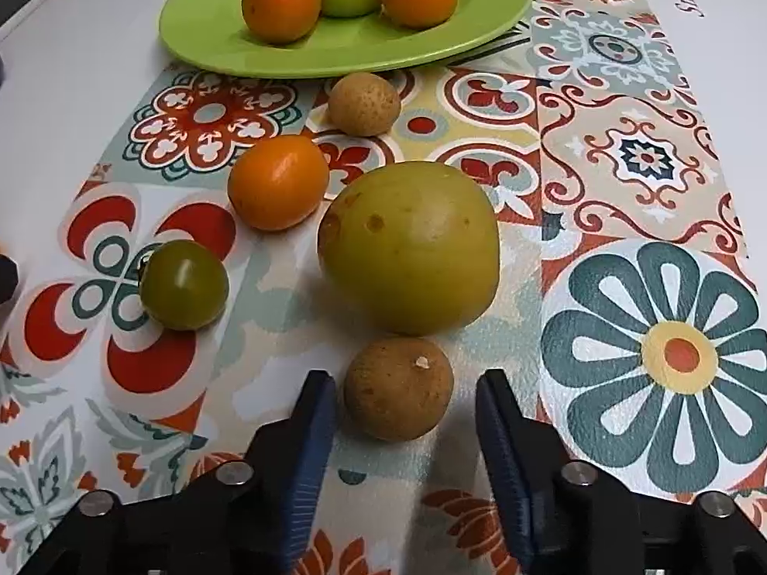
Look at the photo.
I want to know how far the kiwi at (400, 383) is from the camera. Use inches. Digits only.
4.4
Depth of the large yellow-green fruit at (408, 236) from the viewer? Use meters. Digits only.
0.109
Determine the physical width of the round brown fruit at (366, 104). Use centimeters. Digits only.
2.8
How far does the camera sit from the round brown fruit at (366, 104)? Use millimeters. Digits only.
174
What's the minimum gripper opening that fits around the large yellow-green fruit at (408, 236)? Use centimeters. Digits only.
4.5
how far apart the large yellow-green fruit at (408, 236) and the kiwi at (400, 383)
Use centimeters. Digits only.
3.5
